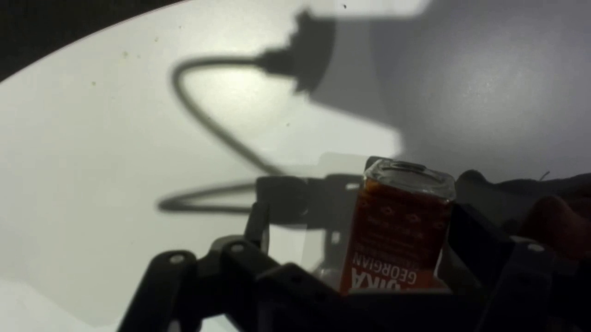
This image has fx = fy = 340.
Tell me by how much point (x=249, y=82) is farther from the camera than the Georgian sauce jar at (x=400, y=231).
about 2.8 centimeters

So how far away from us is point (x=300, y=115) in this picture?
about 19.0 centimeters

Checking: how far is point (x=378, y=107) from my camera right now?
about 18.7 centimeters

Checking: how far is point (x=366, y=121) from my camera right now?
about 18.9 centimeters

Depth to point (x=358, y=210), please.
about 16.6 centimeters

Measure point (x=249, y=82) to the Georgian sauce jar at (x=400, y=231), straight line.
about 11.0 centimeters

